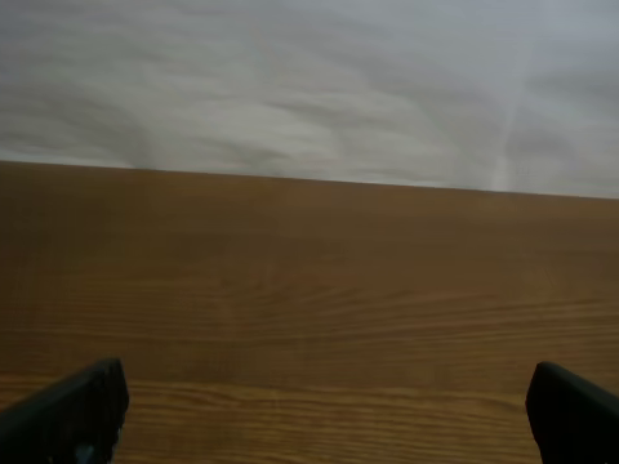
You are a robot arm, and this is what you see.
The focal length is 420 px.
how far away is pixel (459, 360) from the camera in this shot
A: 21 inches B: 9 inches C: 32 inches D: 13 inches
D
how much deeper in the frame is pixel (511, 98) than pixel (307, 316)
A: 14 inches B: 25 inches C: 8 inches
C
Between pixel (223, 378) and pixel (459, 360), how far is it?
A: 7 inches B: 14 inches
A
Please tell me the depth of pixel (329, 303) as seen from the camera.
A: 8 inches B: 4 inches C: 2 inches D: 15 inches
D
